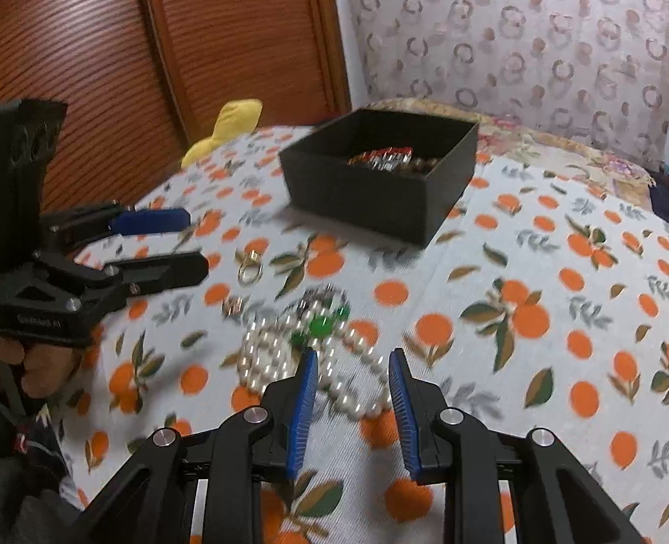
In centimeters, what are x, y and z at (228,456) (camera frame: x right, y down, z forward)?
(-2.7, 4.4, 6.1)

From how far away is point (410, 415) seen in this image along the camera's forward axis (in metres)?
0.079

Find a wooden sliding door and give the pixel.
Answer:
(82, 47)

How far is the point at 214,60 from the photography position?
746 mm

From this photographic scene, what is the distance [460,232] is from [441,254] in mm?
30

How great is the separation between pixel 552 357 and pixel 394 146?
0.249 meters

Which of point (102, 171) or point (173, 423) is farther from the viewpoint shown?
point (102, 171)

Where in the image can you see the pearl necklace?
(276,360)

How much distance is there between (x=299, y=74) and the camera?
3.463ft

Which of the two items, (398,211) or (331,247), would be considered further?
(331,247)

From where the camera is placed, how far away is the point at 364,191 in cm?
20.5

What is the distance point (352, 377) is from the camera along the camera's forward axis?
0.151m

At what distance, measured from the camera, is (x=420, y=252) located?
0.206 meters

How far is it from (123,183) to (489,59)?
2.028 meters

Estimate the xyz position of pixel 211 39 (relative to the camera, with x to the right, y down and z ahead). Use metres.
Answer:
(-0.400, -0.733, 0.697)

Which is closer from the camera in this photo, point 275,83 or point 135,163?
point 135,163

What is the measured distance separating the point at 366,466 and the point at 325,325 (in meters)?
0.083

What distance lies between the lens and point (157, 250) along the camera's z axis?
274mm

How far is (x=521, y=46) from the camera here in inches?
47.42
